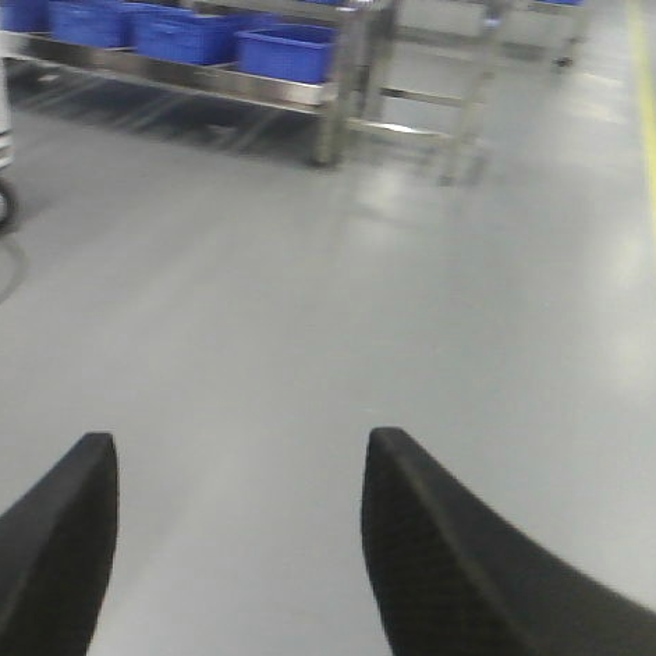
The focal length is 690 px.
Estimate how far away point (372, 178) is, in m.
2.903
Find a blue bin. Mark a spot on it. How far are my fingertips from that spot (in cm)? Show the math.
Where the fingertips would meet: at (245, 474), depth ≈ 12.0 cm
Blue bin: at (283, 52), depth ≈ 267.3 cm
Ahead = object depth - fingertip depth = 267.3 - 12.0 = 255.3 cm
Right of the fingertips ≈ 15.4 cm
Down from the fingertips ≈ -100.3 cm
Straight-line distance = sqrt(ahead^2 + right^2 + down^2) = sqrt(255.3^2 + 15.4^2 + (-100.3)^2) = 274.7 cm
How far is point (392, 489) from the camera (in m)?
0.103
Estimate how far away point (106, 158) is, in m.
2.945
